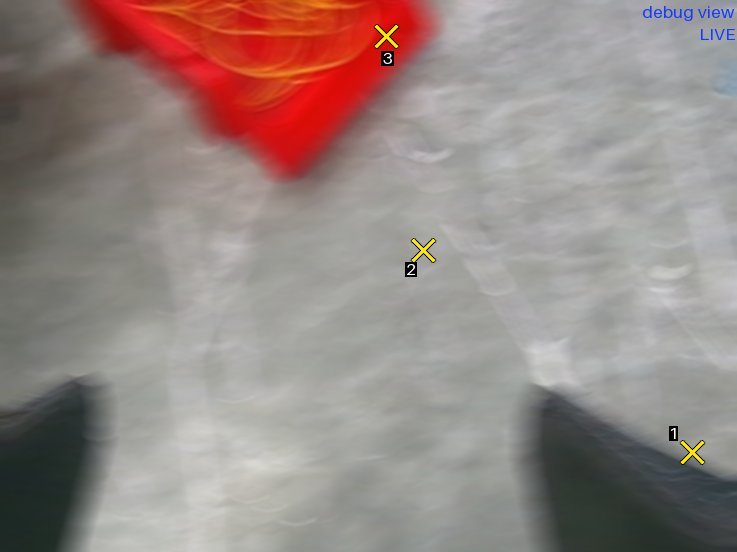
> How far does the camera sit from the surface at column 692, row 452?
363 mm
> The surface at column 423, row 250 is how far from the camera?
393 mm
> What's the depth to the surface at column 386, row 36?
388 mm
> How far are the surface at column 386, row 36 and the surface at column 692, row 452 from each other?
264 mm
